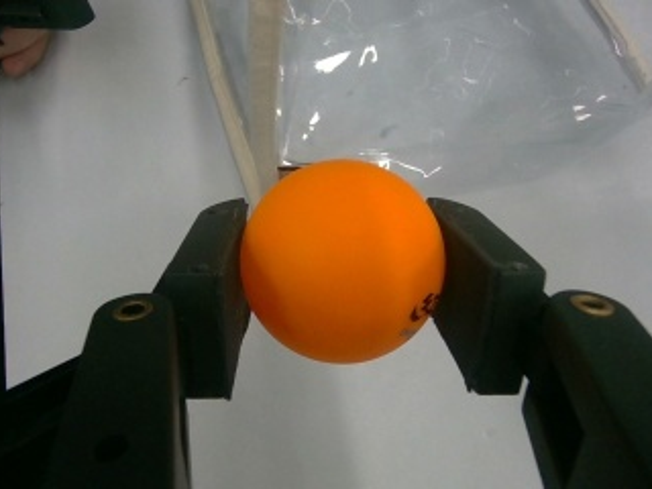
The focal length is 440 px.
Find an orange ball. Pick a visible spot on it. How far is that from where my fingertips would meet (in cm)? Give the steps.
Where the fingertips would meet: at (340, 270), depth ≈ 11.2 cm
Orange ball: at (343, 243), depth ≈ 8.4 cm
Ahead = object depth - fingertip depth = 8.4 - 11.2 = -2.8 cm
Right of the fingertips ≈ -0.2 cm
Down from the fingertips ≈ -0.7 cm
Straight-line distance = √(ahead² + right² + down²) = √((-2.8)² + (-0.2)² + (-0.7)²) = 2.9 cm
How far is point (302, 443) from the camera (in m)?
0.224
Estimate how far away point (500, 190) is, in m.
0.251
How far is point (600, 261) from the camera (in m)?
0.235
